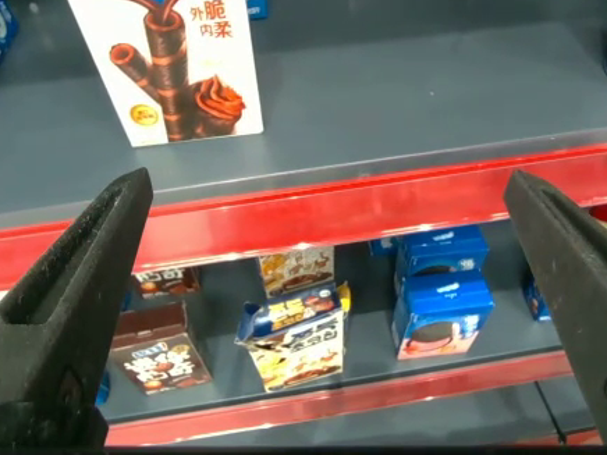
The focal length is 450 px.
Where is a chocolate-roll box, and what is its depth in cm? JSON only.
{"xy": [158, 3], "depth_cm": 20.8}
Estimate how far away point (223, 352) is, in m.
0.587
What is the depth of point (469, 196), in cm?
25.3
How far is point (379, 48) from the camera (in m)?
0.311
